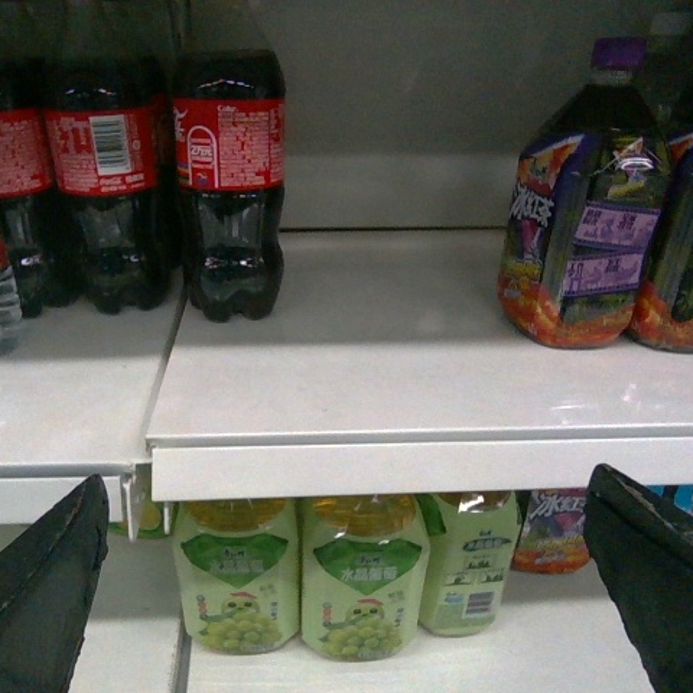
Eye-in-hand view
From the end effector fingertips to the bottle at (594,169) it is 13.4 inches.
